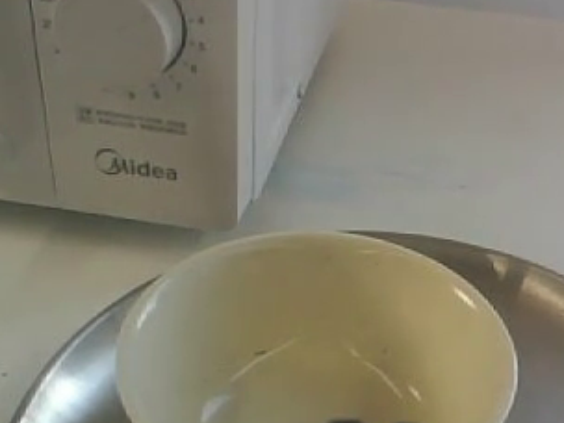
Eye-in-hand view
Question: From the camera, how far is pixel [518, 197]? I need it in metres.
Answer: Roughly 0.492 metres.

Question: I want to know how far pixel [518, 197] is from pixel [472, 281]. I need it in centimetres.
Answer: approx 11.1 centimetres

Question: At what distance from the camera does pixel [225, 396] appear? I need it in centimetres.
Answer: Maybe 33.3 centimetres.

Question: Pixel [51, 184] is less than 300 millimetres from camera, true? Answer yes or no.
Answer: no

